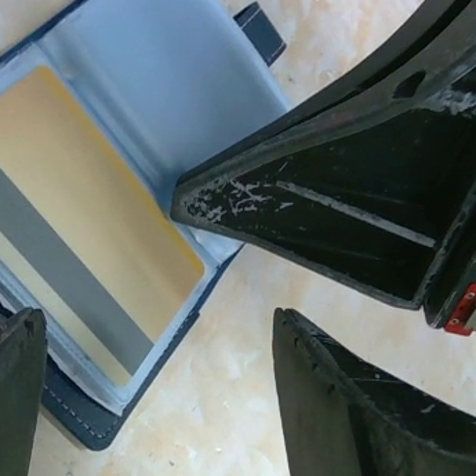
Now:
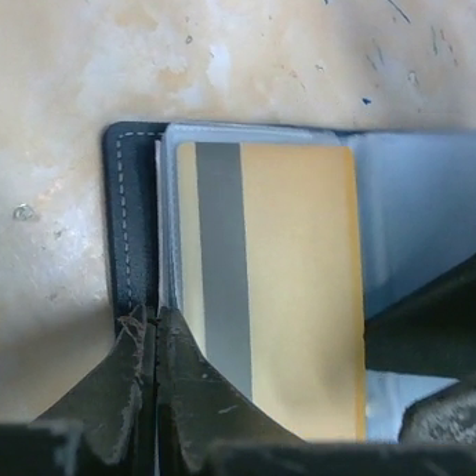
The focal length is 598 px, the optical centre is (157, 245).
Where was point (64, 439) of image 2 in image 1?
on the gripper
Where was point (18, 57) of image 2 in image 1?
out of view
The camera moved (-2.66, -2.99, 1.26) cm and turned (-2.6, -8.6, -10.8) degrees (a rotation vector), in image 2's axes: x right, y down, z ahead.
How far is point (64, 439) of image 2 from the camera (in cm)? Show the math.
Same point in image 1: it moves with the camera, so can't triangulate
Estimated depth ≈ 3.4 cm
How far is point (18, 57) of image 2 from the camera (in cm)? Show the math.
Same point in image 1: out of view, so can't triangulate
Estimated depth ≈ 14.3 cm
